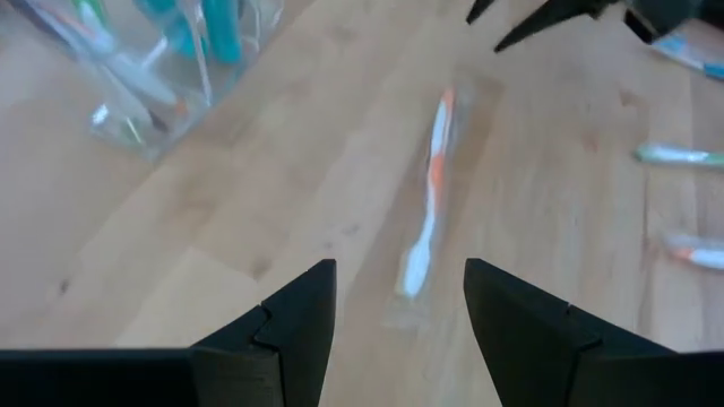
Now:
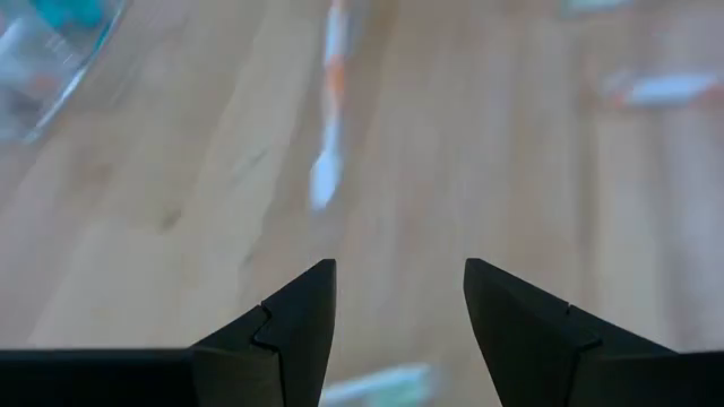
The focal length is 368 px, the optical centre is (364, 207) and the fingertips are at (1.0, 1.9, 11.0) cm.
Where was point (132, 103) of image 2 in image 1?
[248, 144]
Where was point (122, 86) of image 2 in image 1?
[242, 126]
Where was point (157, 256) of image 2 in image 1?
[241, 300]
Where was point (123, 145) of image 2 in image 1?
[231, 182]
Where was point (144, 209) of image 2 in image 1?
[237, 250]
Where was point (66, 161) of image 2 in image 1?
[176, 185]
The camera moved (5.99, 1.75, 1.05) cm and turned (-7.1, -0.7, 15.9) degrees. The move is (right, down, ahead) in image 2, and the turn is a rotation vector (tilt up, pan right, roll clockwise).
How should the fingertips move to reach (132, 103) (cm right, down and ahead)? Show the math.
Same point in image 1: (248, 144)
Lens distortion: small
Corrected for the turn = (248, 144) rotated by (7.1, 0.7, -15.9) degrees = (231, 132)
Disparity in x = 231 - 132 = 99 px
Pixels from centre = 231 - 364 = -133 px
Depth = (focal length * move right - pixels from centre * move ahead) / disparity = (368 * 5.99 - (-133) * 1.05) / 99 = (2204.32 - (-139.65)) / 99 = 2343.97 / 99 = 23.7 cm
Right of the camera ~ -15.2 cm
Down from the camera ~ -6.7 cm
Offset = (right, down, depth) - fingertips = (-15.2, -6.7, 23.7) - (1.0, 1.9, 11.0) = (-16.2, -8.6, 12.7) cm
Between the fingers? no
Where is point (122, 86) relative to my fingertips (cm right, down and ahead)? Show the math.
Same point in image 1: (242, 126)
Lens distortion: small
Corrected for the turn = (242, 126) rotated by (7.1, 0.7, -15.9) degrees = (219, 115)
Disparity in x = 219 - 122 = 97 px
Pixels from centre = 219 - 364 = -145 px
Depth = (focal length * move right - pixels from centre * move ahead) / disparity = (368 * 5.99 - (-145) * 1.05) / 97 = (2204.32 - (-152.25)) / 97 = 2356.57 / 97 = 24.3 cm
Right of the camera ~ -16.2 cm
Down from the camera ~ -8.1 cm
Offset = (right, down, depth) - fingertips = (-16.2, -8.1, 24.3) - (1.0, 1.9, 11.0) = (-17.2, -10.0, 13.3) cm
Between the fingers? no
